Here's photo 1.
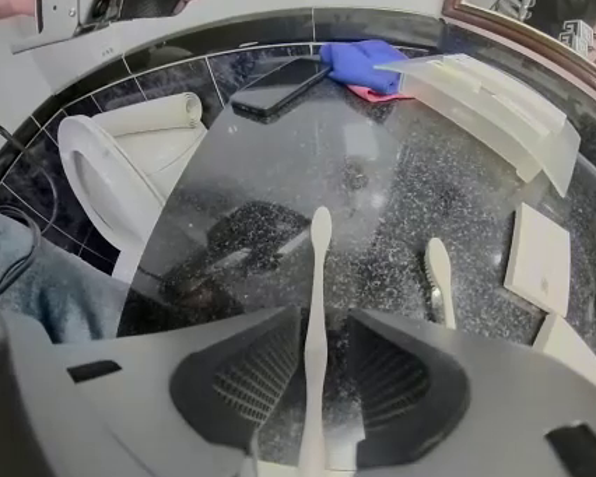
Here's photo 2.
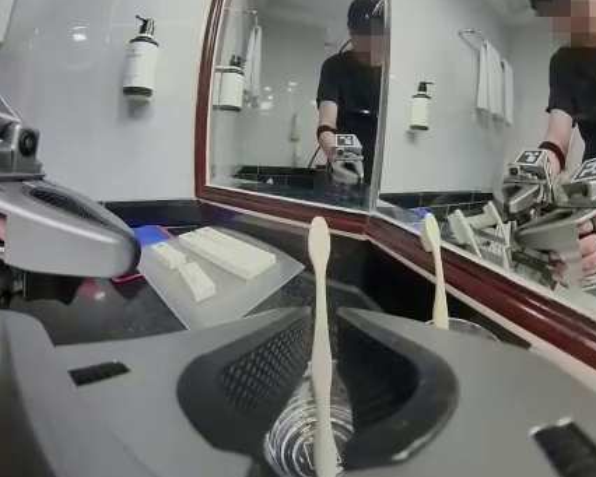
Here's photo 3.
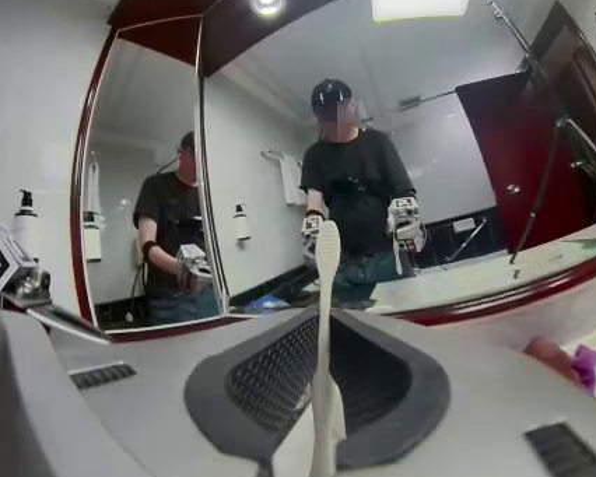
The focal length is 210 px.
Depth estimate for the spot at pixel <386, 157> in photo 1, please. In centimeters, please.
18.2cm

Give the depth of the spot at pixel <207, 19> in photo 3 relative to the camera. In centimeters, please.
54.5cm

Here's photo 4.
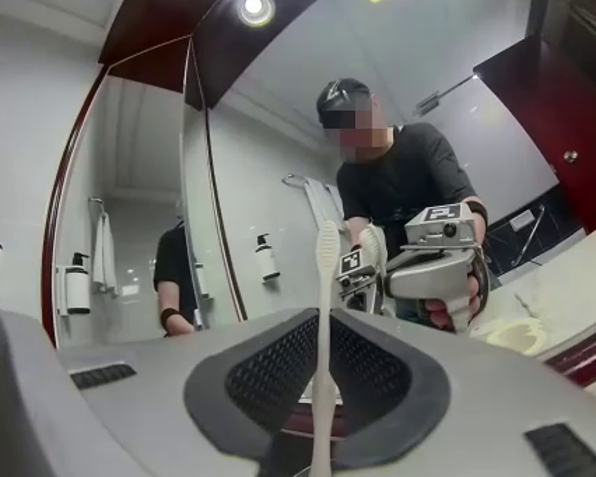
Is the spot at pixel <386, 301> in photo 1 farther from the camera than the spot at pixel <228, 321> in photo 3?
no

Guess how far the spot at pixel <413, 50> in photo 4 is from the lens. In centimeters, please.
93.9cm

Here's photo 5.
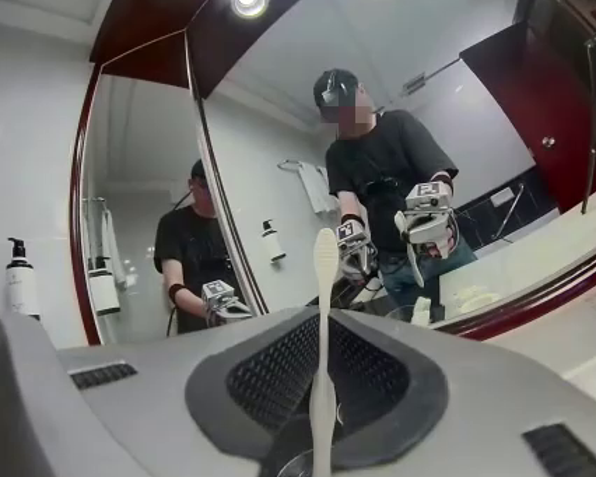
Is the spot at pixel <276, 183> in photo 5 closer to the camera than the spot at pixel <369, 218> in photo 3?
no

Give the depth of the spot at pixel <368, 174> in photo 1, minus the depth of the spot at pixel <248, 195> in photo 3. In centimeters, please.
-91.6cm

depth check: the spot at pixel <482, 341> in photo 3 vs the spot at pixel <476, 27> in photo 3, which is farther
the spot at pixel <476, 27> in photo 3

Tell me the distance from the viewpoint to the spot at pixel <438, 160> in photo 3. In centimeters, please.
182.4cm

